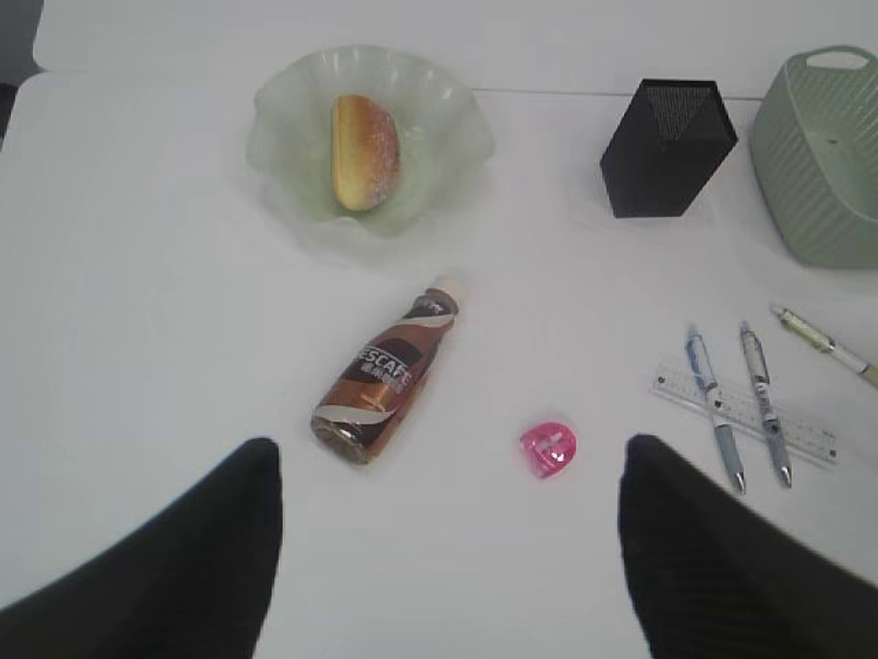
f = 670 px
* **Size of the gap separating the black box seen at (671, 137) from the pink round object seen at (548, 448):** 23.2 cm
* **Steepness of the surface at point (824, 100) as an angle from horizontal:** 75 degrees
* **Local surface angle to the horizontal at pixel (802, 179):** 85 degrees
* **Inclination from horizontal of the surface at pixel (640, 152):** 90 degrees
